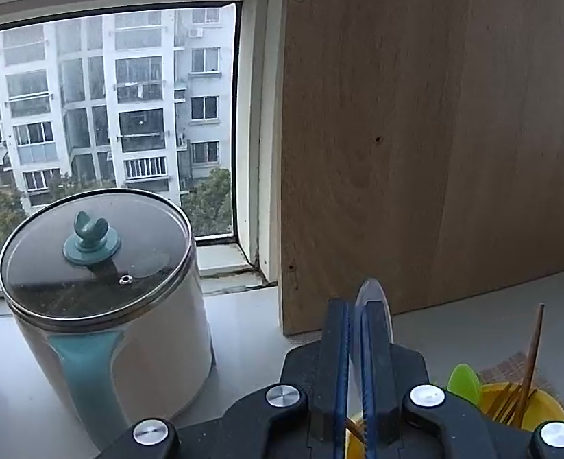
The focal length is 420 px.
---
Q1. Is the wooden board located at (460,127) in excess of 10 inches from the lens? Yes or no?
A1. yes

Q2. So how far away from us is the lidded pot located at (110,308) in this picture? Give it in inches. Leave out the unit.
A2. 10.3

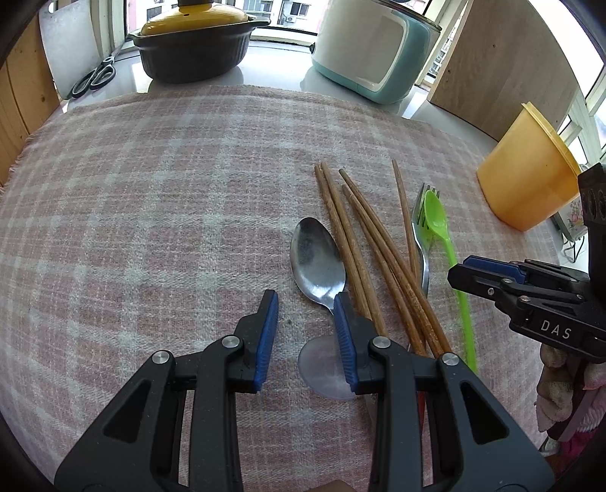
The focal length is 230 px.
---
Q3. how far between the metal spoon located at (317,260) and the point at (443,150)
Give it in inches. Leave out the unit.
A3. 10.1

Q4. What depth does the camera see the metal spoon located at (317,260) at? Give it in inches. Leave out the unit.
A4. 5.3

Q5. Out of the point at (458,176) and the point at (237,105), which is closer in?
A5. point at (237,105)

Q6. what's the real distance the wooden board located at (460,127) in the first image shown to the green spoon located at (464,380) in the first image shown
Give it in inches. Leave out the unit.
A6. 10.5

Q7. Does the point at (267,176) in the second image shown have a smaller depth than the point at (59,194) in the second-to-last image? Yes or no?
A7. yes

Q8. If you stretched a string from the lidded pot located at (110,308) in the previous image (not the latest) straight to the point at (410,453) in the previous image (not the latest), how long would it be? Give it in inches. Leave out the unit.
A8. 9.3

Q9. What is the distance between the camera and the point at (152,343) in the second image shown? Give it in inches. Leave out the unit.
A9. 3.9

